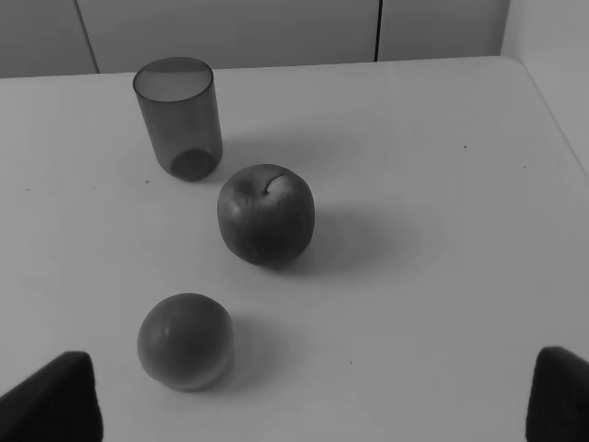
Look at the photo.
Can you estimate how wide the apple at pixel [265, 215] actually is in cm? Around 7.5 centimeters across.
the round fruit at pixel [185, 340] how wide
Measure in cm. That'd be about 6.5 centimeters.
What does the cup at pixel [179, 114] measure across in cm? Around 6.3 centimeters, I'd say.
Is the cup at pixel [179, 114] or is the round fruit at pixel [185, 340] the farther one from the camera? The cup.
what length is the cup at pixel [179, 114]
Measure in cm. Maybe 11.1 centimeters.
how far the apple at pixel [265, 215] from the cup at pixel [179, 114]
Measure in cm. roughly 12.7 centimeters
